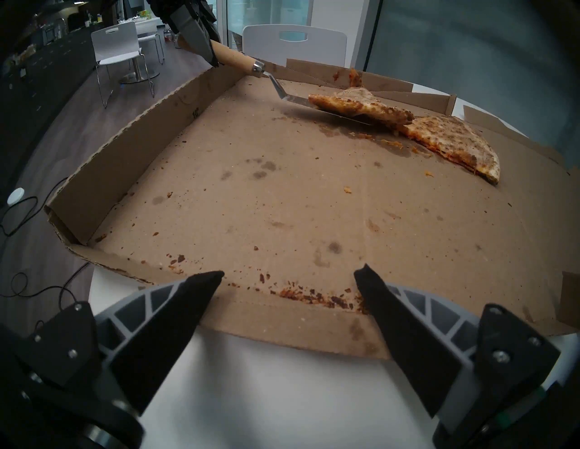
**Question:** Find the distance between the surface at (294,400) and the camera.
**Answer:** roughly 3.9 inches

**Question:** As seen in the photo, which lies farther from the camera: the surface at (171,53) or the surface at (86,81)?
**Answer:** the surface at (171,53)

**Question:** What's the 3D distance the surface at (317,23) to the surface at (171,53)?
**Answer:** roughly 162.8 inches

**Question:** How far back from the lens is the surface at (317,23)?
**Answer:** roughly 43.5 inches

